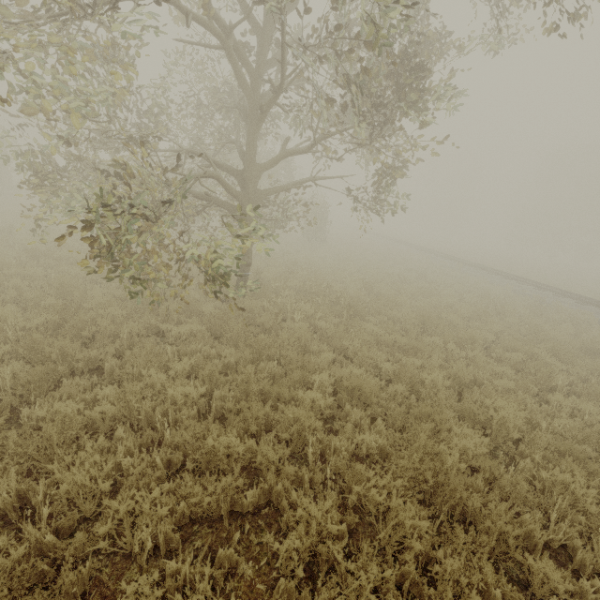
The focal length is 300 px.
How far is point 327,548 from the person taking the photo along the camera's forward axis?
3.19m

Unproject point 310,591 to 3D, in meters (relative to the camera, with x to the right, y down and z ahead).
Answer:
(0.11, 2.93, 3.02)

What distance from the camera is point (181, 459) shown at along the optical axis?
3863 mm

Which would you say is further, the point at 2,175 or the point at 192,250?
the point at 2,175

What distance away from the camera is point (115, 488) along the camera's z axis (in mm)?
3662

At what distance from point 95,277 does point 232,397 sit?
743 cm

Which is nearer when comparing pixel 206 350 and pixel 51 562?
pixel 51 562

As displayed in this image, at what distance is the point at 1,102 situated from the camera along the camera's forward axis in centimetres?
363

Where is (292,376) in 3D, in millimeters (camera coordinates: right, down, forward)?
(-134, 1454, 5707)

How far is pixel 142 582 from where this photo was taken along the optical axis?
2576 millimetres

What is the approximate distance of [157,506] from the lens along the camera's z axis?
3.32 metres

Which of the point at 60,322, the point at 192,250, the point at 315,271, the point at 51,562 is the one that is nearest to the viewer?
the point at 51,562

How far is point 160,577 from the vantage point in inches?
105

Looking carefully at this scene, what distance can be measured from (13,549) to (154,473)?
4.05 ft

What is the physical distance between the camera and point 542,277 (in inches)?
1031

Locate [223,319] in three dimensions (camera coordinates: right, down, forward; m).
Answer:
(-1.91, 0.48, 7.52)

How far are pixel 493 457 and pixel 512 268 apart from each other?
30.3 m

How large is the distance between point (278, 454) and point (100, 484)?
6.42ft

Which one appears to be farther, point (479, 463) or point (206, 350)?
point (206, 350)

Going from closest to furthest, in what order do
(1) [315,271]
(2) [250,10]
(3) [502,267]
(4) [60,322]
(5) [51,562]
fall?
(5) [51,562], (4) [60,322], (2) [250,10], (1) [315,271], (3) [502,267]

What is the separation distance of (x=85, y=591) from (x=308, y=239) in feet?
69.1

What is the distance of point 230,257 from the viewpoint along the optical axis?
607 cm
